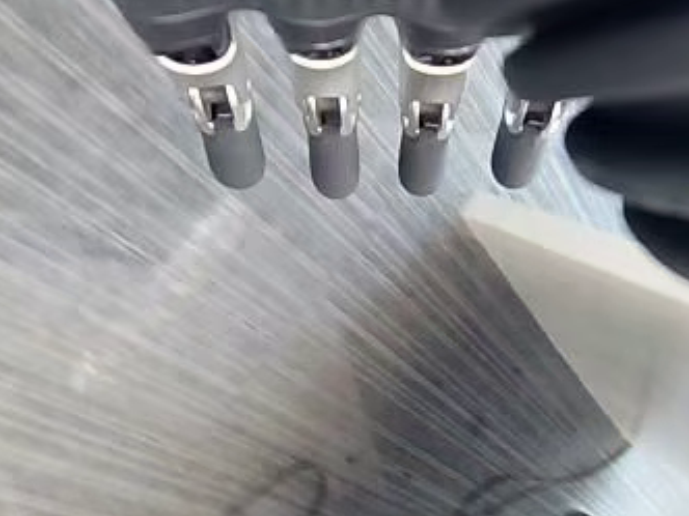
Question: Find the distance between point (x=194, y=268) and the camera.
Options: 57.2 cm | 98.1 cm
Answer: 57.2 cm

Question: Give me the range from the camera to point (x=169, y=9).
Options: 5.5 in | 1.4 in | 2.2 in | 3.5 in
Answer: 3.5 in

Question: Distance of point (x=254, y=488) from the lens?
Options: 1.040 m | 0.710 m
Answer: 0.710 m

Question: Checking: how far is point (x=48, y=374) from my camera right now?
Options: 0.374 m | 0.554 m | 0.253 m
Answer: 0.554 m

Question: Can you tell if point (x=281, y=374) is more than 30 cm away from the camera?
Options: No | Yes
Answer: Yes

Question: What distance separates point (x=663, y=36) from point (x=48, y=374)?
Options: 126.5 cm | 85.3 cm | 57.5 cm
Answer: 57.5 cm

